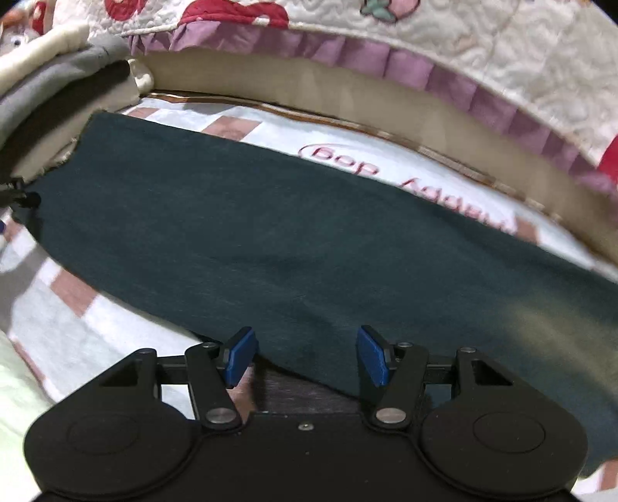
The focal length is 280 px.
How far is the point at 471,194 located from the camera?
1.034ft

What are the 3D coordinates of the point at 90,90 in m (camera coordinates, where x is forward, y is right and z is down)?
(0.317, -0.369, -0.302)

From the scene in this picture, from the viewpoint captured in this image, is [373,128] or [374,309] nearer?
[374,309]

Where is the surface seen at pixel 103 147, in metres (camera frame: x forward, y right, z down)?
(0.290, -0.269, -0.157)

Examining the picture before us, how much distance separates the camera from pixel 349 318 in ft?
0.662

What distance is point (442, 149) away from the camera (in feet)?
1.151

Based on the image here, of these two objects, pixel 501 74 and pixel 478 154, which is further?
pixel 478 154

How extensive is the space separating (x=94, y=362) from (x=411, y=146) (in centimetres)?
43.9

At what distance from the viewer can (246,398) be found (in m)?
0.172

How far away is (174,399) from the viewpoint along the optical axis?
6.35 inches

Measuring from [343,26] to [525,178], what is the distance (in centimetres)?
32.2

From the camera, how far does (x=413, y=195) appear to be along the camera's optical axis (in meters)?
0.273

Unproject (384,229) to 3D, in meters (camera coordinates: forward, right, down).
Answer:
(0.243, 0.069, -0.032)

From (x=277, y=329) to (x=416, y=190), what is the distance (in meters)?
0.225

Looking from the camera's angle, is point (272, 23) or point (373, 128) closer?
point (272, 23)

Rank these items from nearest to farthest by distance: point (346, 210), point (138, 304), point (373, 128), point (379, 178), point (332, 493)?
1. point (332, 493)
2. point (138, 304)
3. point (346, 210)
4. point (379, 178)
5. point (373, 128)

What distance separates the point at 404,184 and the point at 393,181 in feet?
0.043

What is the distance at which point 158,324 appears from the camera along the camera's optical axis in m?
0.195

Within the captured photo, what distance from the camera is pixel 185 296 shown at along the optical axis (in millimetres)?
205

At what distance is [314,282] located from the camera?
215 millimetres

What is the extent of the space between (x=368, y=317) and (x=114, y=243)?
9.22 inches

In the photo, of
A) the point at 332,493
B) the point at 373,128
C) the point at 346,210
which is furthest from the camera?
the point at 373,128

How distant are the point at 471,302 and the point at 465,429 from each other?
0.643 ft
